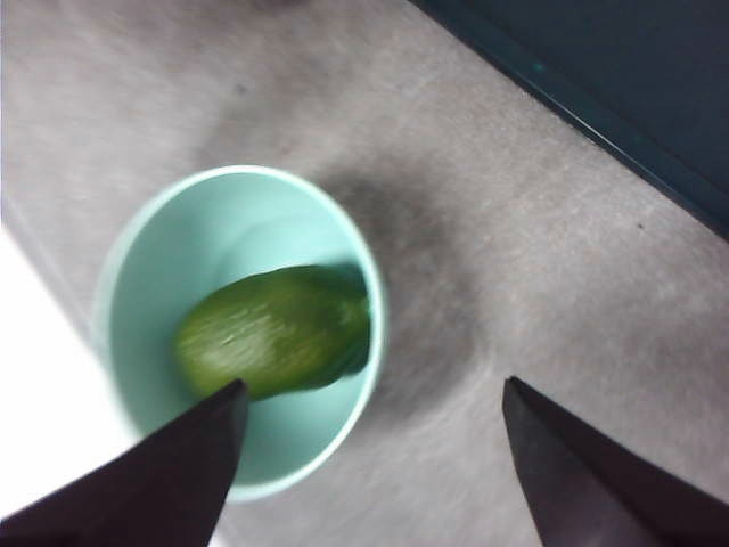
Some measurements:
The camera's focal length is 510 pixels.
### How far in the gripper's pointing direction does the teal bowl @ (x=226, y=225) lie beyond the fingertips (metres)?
About 0.114 metres.

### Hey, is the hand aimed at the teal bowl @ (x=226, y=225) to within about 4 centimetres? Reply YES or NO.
NO.

